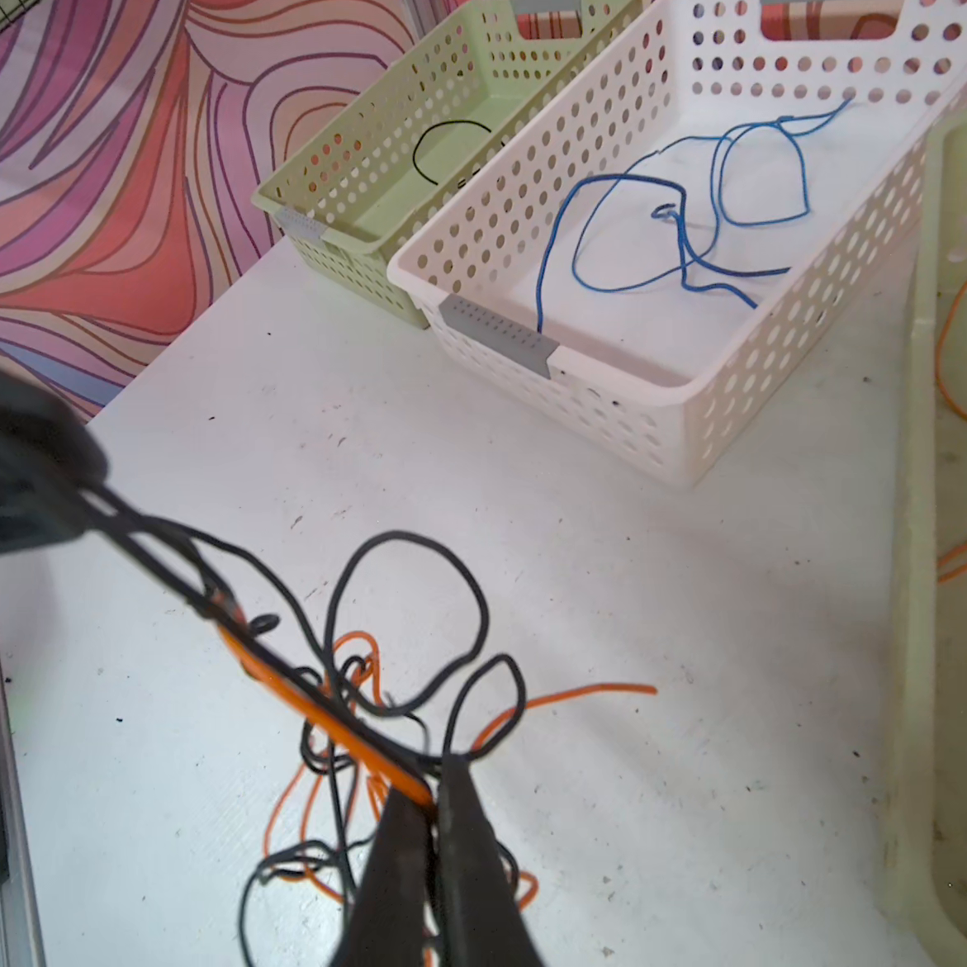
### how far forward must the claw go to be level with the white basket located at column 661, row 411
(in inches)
5.6 inches

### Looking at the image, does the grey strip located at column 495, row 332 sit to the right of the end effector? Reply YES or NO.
YES

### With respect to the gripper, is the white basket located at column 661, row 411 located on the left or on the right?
Right

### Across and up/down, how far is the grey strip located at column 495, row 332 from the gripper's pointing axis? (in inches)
Right 1.5 inches and up 0.8 inches

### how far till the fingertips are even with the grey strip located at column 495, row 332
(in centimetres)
21.0 centimetres

